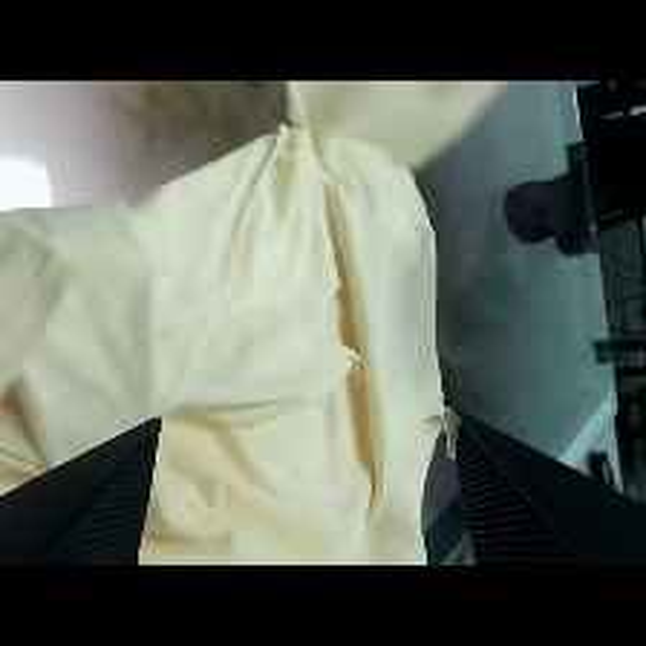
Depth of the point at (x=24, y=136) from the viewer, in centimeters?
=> I'd estimate 34.8 centimeters.
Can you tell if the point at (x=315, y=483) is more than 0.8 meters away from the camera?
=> no
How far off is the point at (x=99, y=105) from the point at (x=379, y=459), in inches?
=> The distance is about 13.3 inches.
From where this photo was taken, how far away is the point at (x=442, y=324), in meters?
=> Approximately 0.704 meters.
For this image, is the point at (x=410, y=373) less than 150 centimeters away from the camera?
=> yes
